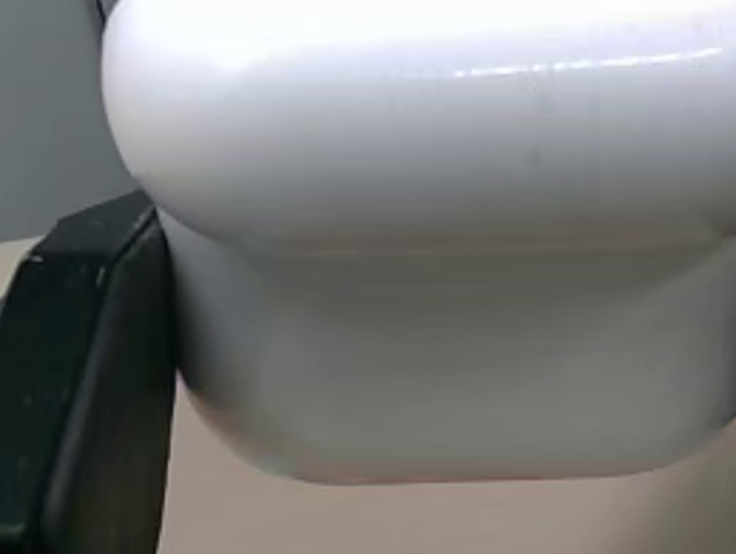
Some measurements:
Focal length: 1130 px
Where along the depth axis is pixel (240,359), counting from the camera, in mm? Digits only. 91
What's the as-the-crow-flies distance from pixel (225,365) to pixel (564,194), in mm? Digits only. 33
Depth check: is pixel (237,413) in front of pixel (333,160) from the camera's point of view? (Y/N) N
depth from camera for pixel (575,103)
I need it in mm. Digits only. 70
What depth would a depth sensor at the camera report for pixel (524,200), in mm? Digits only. 74
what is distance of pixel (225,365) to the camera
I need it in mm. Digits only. 92
